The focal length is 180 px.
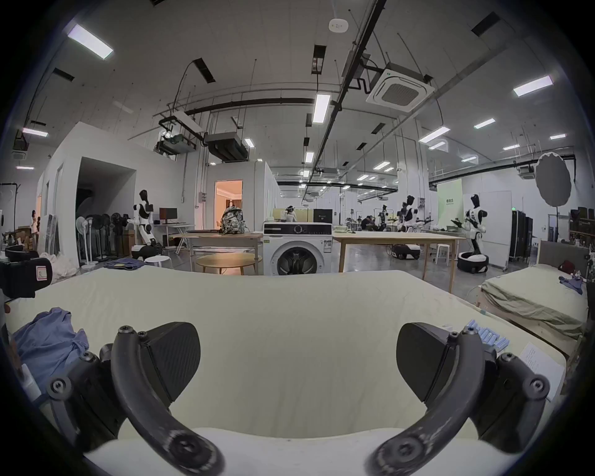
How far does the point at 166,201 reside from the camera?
4780 mm

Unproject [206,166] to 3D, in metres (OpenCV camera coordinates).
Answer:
(-3.527, -2.773, 5.877)

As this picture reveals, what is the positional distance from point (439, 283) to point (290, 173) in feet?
26.885

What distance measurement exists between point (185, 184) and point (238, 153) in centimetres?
221.8

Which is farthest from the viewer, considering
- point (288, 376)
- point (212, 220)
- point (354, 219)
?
point (354, 219)

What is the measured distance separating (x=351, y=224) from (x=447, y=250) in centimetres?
520.2

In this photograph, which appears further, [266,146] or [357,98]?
[266,146]

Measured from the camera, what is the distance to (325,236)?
58.04 inches

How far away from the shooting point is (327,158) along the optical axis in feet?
28.692

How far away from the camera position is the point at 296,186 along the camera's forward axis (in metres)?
8.380

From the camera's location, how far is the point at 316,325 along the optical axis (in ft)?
1.605

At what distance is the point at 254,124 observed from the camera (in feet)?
21.579

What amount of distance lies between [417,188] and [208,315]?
7243 mm

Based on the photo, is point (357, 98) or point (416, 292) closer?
point (416, 292)

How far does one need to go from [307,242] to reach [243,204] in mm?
5412

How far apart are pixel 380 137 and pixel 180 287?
384.33 inches

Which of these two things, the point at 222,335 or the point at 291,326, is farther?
the point at 291,326

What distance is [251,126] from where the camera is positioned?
677.2cm

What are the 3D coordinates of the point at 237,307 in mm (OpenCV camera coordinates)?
(-216, 252, 582)

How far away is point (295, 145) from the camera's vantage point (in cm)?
830.8

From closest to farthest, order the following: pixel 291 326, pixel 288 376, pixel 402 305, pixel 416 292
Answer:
pixel 288 376
pixel 291 326
pixel 402 305
pixel 416 292

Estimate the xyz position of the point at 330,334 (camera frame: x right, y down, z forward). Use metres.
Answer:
(0.091, 0.269, 0.437)

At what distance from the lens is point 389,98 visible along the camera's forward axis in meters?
2.349
